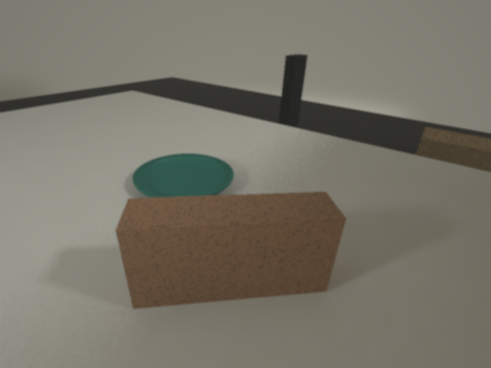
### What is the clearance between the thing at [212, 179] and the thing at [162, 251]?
Around 11.2 cm.

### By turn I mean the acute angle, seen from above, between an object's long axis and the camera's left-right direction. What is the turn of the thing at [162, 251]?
Around 8°.

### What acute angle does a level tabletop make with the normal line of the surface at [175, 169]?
Around 88°.

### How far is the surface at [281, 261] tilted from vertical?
Around 0°.

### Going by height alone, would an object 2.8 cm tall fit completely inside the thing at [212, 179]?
No.

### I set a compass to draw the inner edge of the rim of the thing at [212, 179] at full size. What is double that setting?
Around 14.9 cm.

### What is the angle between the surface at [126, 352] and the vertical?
Around 90°.

